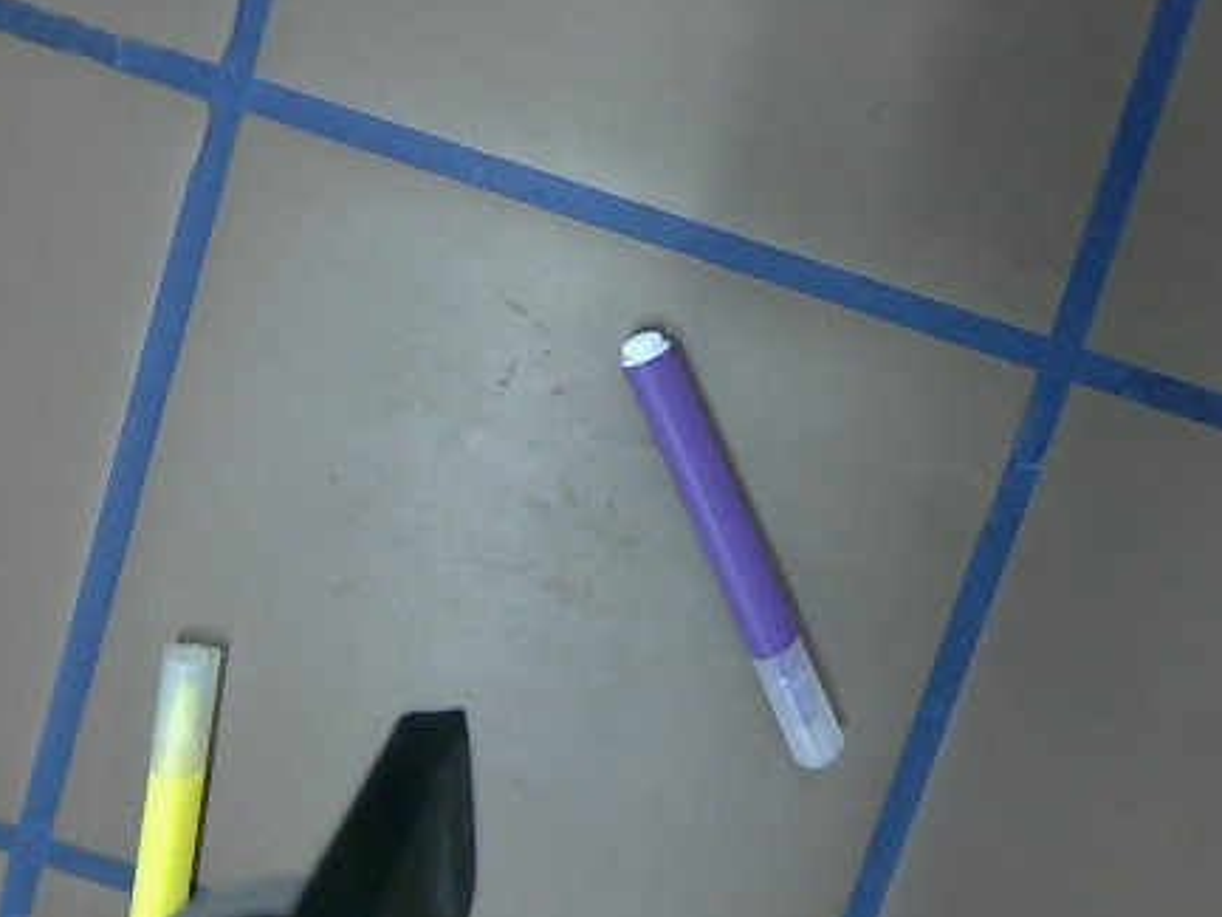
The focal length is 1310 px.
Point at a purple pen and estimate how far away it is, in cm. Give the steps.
Pixel: (656, 371)
Endpoints: (641, 335), (828, 764)
Apparent size = sqrt((828 - 641)^2 + (764 - 335)^2) = 468 px
Actual size ≈ 13.8 cm
Depth = focal length * actual size / apparent size = 1310 * 13.8 / 468 = 38.6 cm
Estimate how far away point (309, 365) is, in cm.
37.0
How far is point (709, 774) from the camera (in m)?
0.388
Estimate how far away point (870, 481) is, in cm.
37.6
